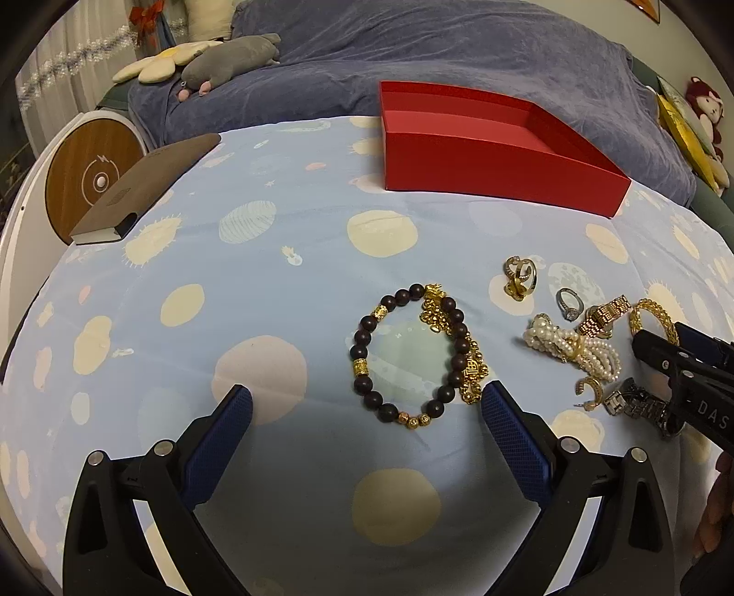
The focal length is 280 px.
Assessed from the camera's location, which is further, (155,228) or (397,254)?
(155,228)

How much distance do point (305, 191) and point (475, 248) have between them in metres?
0.137

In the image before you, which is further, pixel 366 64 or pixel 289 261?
pixel 366 64

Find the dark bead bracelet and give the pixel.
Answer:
(408,353)

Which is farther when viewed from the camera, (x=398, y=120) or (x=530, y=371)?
(x=398, y=120)

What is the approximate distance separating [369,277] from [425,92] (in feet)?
1.098

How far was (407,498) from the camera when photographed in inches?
3.62

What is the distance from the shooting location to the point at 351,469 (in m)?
0.100

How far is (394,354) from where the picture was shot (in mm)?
130

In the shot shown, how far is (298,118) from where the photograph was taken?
661mm

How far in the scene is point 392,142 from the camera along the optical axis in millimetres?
172

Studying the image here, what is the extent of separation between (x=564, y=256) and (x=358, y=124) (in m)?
0.283

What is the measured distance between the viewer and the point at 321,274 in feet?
0.521

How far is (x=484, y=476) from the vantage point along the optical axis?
9.5 cm

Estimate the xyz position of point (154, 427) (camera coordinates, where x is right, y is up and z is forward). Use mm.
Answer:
(-109, -60, 105)

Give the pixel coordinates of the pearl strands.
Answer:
(574, 349)

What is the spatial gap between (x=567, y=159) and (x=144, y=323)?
1.082ft

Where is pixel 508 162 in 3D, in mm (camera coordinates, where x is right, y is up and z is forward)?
(106, 110, 176)

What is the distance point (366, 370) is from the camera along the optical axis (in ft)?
0.400
